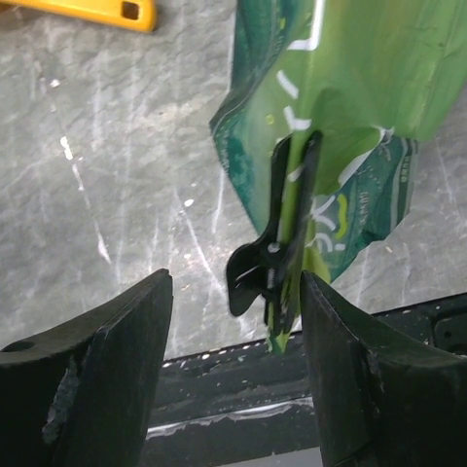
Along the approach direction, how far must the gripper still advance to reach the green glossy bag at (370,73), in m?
0.040 meters.
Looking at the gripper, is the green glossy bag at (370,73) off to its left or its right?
Right.
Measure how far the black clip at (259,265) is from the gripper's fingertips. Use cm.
1.3 centimeters.
